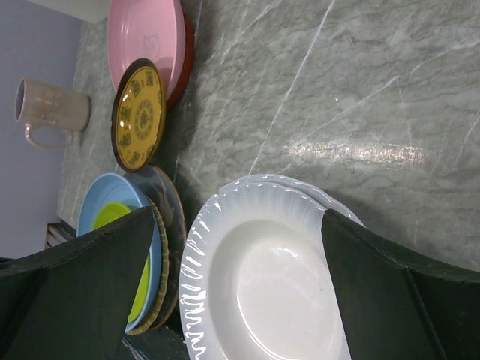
**Question:** How much more must the gripper move forward for its fingers to be level with the blue plate at <110, 187>? (in cm) Use a full sentence.
**Answer:** The forward distance from the fingertips along the gripper's axis to the blue plate at <110, 187> is 16.6 cm.

**Question:** What is the forward (approach-axis) distance from the jaw tips to the gold-patterned plate at <139, 104>? (in cm) Use a full sentence.
**Answer:** The approach-axis offset between the TCP and the gold-patterned plate at <139, 104> is 26.0 cm.

**Question:** Give the straight-line distance between the white plate at <259, 300> and the tool tip. (in cm) Use a full sentence.
**Answer:** The white plate at <259, 300> sits 13.8 cm from the gripper's fingertips.

